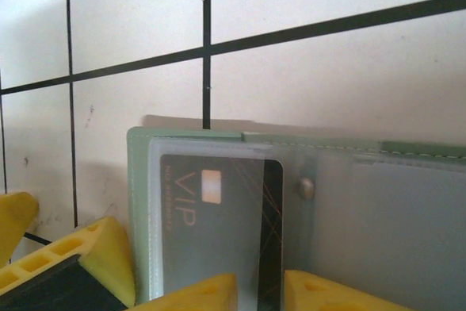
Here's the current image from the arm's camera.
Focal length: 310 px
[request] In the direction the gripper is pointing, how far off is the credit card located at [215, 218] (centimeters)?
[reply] 2.8
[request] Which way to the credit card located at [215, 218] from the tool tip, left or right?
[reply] left
